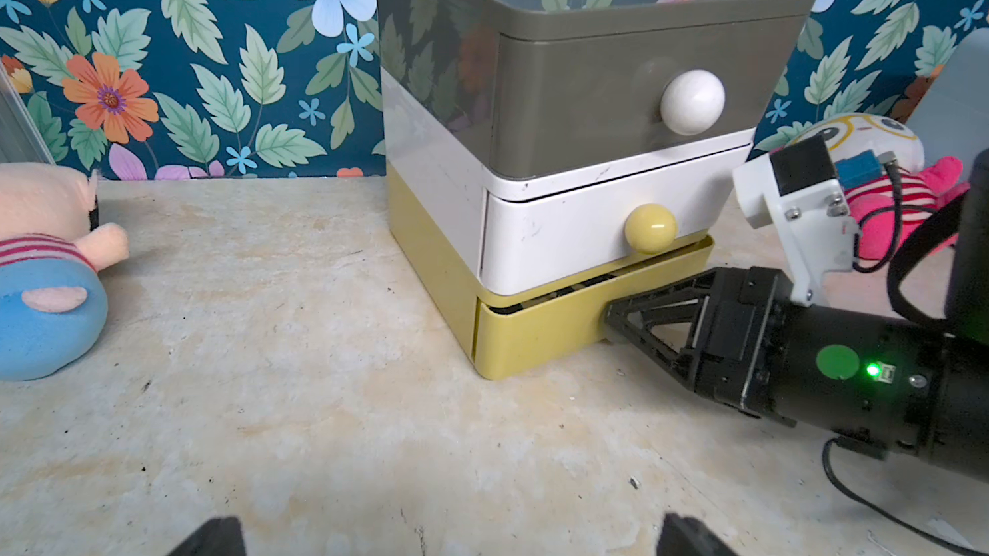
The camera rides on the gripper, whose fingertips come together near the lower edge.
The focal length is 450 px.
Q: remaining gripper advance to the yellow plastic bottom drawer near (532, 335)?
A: 19.6 cm.
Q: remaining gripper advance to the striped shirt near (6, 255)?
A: 19.5 cm.
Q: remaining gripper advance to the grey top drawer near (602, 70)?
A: 16.9 cm.
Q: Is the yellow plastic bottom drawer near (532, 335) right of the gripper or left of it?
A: Right.
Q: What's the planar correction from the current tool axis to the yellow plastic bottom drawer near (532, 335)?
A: Right 5.0 cm, down 7.8 cm.
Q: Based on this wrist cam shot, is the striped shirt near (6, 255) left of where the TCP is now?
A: Yes.
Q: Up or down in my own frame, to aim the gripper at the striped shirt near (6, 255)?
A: Down.
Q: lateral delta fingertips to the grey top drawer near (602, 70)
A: Right 6.8 cm.
